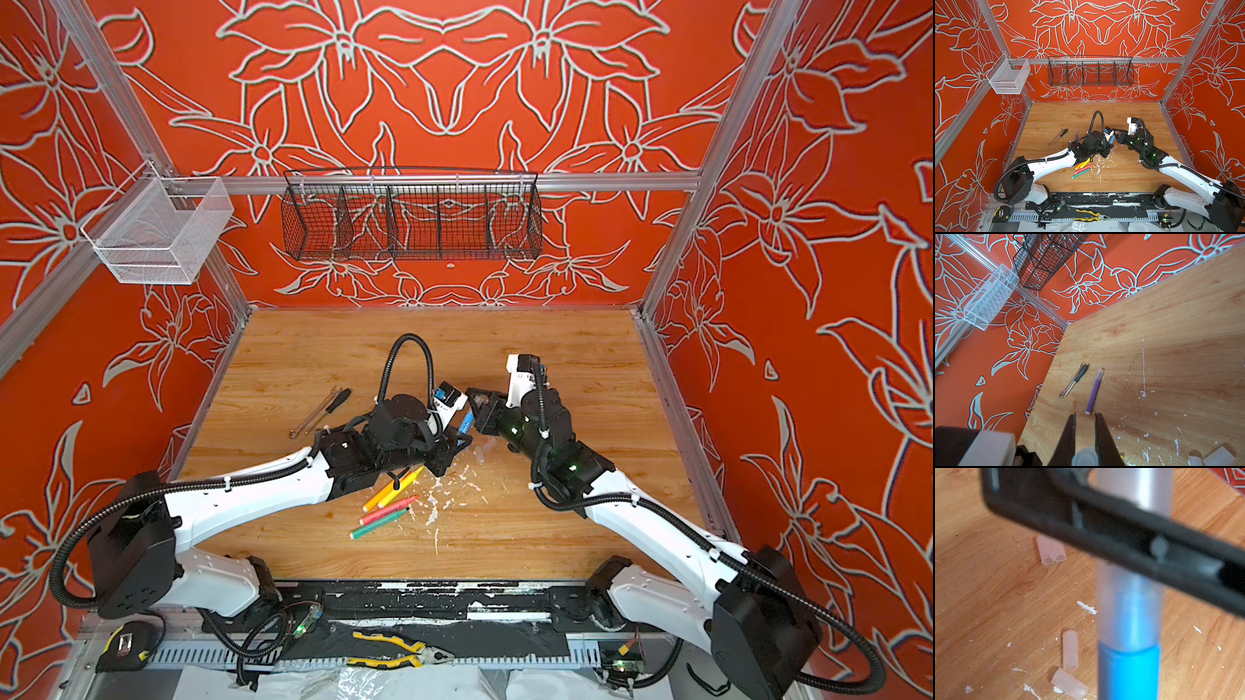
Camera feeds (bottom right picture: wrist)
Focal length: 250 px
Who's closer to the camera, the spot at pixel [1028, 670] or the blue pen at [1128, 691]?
The blue pen at [1128, 691].
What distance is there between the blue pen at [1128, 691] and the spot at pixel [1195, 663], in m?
0.267 m.
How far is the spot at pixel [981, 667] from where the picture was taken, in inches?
10.2 in.
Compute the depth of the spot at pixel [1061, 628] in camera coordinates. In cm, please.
28.8 cm.
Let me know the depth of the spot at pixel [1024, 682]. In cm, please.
25.5 cm.
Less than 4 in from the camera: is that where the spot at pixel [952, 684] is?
No.
